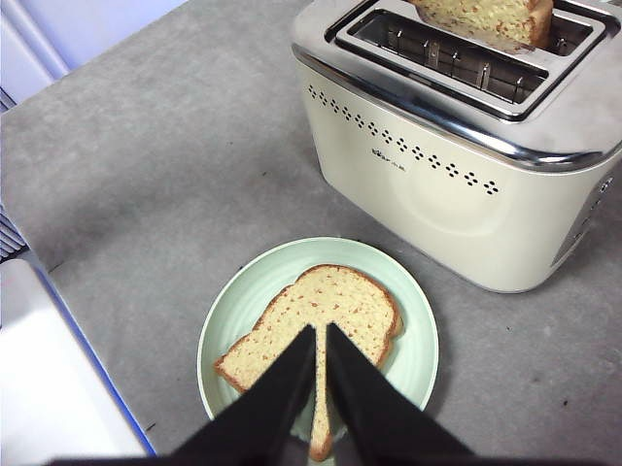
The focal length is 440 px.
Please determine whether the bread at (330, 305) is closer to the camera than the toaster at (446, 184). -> Nope.
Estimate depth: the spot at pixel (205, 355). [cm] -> It's roughly 37.3 centimetres from the lens.
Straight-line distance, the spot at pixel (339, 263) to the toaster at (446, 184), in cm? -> Best guess: 14.8 centimetres.
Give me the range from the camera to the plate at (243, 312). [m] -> Roughly 0.402 metres.
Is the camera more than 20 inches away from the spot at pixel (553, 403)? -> Nope.
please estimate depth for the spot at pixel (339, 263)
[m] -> 0.414 metres.
